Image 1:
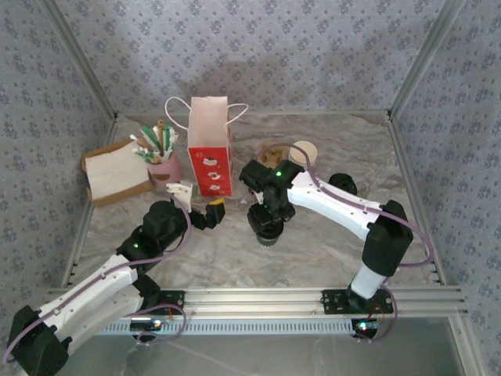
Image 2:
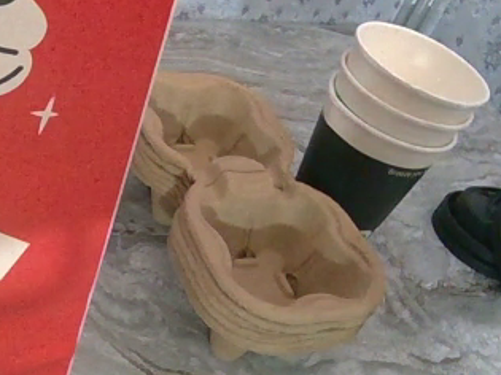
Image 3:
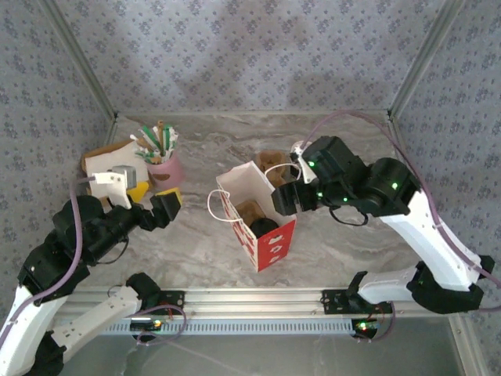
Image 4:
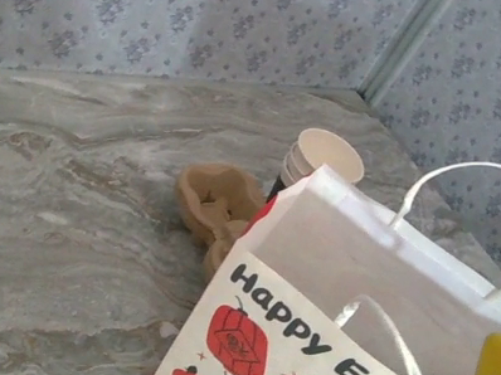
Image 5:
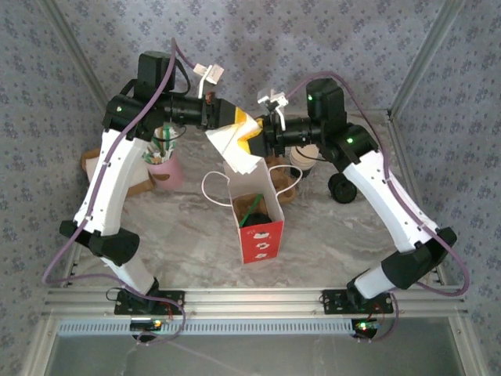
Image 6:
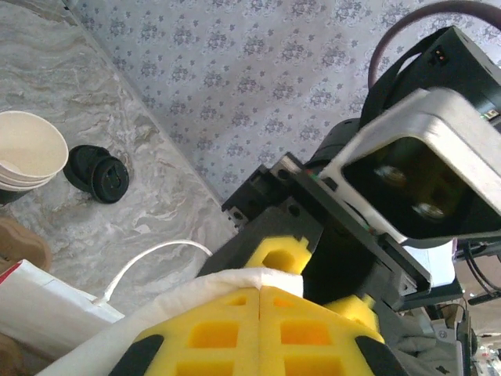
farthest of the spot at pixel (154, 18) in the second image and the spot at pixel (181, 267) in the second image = The spot at pixel (181, 267) in the second image.
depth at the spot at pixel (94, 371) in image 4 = 453 mm.
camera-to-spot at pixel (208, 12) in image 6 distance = 662 mm.
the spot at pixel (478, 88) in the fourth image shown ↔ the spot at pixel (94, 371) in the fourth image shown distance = 808 mm.
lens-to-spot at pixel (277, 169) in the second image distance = 398 mm.
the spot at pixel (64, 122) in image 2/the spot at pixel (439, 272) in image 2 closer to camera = The spot at pixel (64, 122) in image 2.
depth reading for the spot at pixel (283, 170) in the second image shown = 394 mm.
